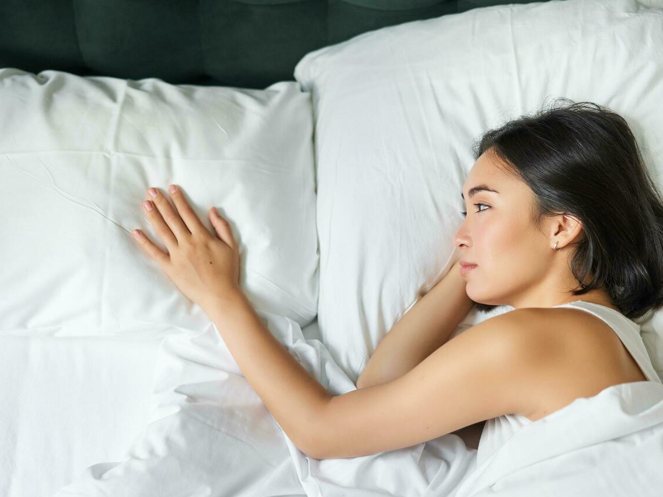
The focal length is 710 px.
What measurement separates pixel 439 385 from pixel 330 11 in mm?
874

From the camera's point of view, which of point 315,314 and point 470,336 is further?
point 315,314

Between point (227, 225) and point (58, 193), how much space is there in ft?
0.94

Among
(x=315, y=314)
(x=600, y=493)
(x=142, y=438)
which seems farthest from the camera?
(x=315, y=314)

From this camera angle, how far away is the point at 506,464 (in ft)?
3.25

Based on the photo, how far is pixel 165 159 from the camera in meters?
1.22

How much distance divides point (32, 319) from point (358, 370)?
1.86 ft

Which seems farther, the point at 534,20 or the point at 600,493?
the point at 534,20

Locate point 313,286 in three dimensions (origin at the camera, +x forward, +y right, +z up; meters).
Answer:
(1.29, -0.03, -0.07)

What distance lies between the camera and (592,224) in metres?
1.11

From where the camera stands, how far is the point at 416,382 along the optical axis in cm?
104

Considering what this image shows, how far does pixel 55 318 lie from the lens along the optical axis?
119 cm

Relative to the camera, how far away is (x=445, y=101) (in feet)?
4.38

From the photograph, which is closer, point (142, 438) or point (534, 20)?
point (142, 438)

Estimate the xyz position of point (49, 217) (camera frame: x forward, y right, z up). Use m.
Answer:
(1.17, -0.47, 0.05)

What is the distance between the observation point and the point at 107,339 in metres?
1.26

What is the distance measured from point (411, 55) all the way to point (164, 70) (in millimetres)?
548

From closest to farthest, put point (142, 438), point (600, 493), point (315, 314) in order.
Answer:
point (600, 493) < point (142, 438) < point (315, 314)

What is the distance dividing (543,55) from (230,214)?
64cm

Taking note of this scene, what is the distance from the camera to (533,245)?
1136 millimetres

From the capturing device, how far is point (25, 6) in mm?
1441

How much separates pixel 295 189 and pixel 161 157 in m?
0.25

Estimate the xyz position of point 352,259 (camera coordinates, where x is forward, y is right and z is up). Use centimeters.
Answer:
(124, 4, -2)
